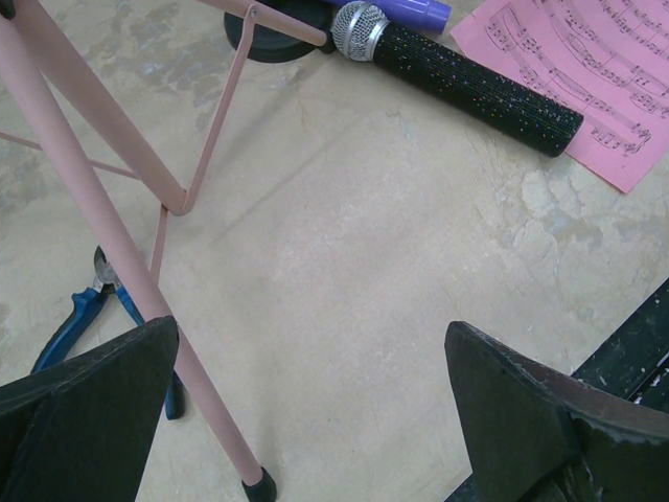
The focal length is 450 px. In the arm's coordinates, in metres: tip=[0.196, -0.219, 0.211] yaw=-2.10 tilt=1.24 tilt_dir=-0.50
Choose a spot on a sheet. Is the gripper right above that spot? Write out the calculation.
Sheet: at (632, 60)
Going straight down, the gripper lands at: (343, 392)
Error right in the picture ~ 0.275 m
Error up in the picture ~ 0.295 m
Picture right, in the arm's axes = (cos(yaw), sin(yaw)) = (cos(-2.10), sin(-2.10)) = (-0.505, -0.863)
Picture up, in the arm's axes = (-sin(yaw), cos(yaw)) = (0.863, -0.505)
Move = error right * picture right + error up * picture up = 0.275 * (-0.505, -0.863) + 0.295 * (0.863, -0.505) = (0.116, -0.386) m
New position = tip + move = (0.196, -0.219) + (0.116, -0.386) = (0.312, -0.605) m
Distance to move = sqrt(0.116**2 + (-0.386)**2) = 0.403 m
Lined up (within 0.02 m)? 0.403 >= 0.02, so no
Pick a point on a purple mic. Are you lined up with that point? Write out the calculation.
Purple mic: at (417, 20)
Going straight down, the gripper lands at: (343, 392)
Error right in the picture ~ 0.074 m
Error up in the picture ~ 0.327 m
Picture right, in the arm's axes = (cos(yaw), sin(yaw)) = (cos(-2.10), sin(-2.10)) = (-0.505, -0.863)
Picture up, in the arm's axes = (-sin(yaw), cos(yaw)) = (0.863, -0.505)
Move = error right * picture right + error up * picture up = 0.074 * (-0.505, -0.863) + 0.327 * (0.863, -0.505) = (0.245, -0.229) m
New position = tip + move = (0.196, -0.219) + (0.245, -0.229) = (0.441, -0.448) m
Distance to move = sqrt(0.245**2 + (-0.229)**2) = 0.335 m
Lined up (within 0.02 m)? 0.335 >= 0.02, so no
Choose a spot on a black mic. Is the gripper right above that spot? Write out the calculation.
Black mic: at (510, 107)
Going straight down, the gripper lands at: (343, 392)
Error right in the picture ~ 0.143 m
Error up in the picture ~ 0.221 m
Picture right, in the arm's axes = (cos(yaw), sin(yaw)) = (cos(-2.10), sin(-2.10)) = (-0.505, -0.863)
Picture up, in the arm's axes = (-sin(yaw), cos(yaw)) = (0.863, -0.505)
Move = error right * picture right + error up * picture up = 0.143 * (-0.505, -0.863) + 0.221 * (0.863, -0.505) = (0.119, -0.235) m
New position = tip + move = (0.196, -0.219) + (0.119, -0.235) = (0.315, -0.454) m
Distance to move = sqrt(0.119**2 + (-0.235)**2) = 0.263 m
Lined up (within 0.02 m)? 0.263 >= 0.02, so no
